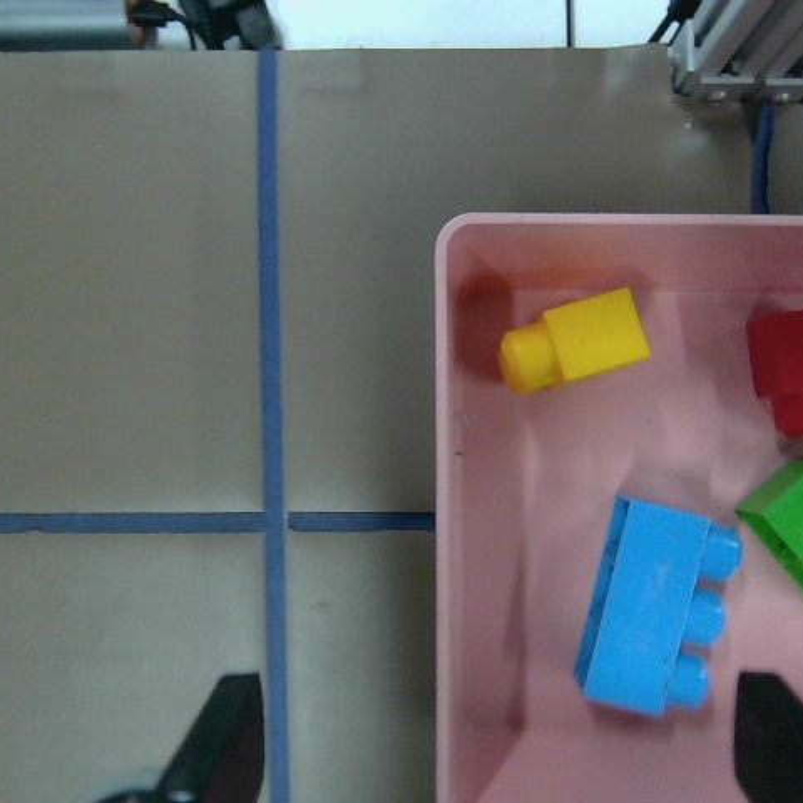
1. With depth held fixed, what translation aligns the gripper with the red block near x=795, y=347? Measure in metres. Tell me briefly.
0.149 m to the right and 0.061 m up, roughly.
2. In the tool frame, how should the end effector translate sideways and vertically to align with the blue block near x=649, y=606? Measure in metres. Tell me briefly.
Go 0.080 m to the right and 0.056 m down.
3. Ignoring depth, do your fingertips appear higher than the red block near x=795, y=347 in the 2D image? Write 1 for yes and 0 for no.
0.
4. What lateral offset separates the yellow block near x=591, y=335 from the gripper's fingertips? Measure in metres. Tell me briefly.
I'd say 0.052 m to the right.
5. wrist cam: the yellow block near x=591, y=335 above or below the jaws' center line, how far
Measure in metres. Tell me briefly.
The yellow block near x=591, y=335 is 0.067 m up.
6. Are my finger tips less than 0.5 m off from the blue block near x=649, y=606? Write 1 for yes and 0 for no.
1
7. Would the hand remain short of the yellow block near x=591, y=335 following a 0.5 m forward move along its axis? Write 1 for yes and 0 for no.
0
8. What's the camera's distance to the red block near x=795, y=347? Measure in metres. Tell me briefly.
I'd estimate 0.361 m.
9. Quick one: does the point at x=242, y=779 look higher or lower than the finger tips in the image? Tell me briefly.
The point at x=242, y=779 is lower in the image.
